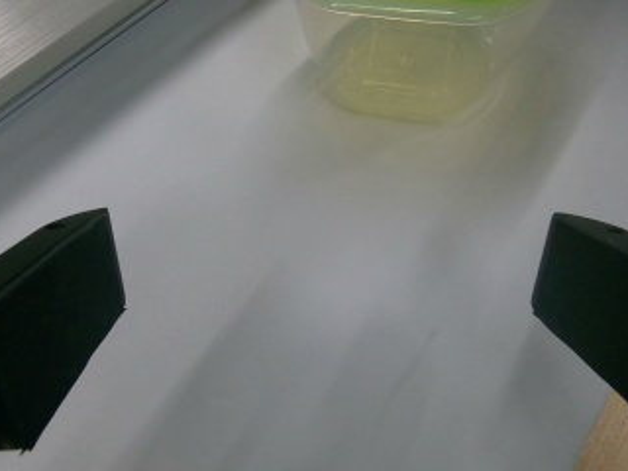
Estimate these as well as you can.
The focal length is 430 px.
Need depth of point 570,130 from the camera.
16.3 centimetres
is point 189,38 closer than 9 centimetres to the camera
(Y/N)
N
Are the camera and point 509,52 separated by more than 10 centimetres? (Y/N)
Y
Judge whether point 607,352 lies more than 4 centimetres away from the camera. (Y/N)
Y
